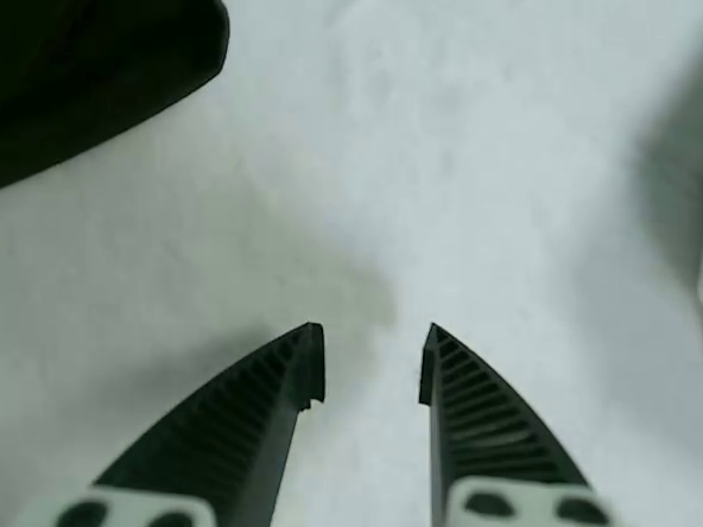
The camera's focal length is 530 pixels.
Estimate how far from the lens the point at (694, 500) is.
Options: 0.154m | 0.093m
0.154m
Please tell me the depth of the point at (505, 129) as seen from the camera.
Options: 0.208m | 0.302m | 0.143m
0.143m
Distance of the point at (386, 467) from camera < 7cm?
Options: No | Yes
No
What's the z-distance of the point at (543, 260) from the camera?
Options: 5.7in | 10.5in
5.7in
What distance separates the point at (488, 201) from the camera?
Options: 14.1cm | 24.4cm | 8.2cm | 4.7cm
14.1cm
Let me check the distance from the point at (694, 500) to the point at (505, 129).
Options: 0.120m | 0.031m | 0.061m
0.120m
